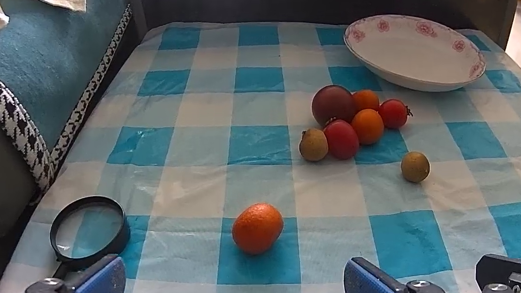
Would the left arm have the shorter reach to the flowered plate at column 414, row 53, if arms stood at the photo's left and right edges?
no

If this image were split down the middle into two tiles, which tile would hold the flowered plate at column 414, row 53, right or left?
right

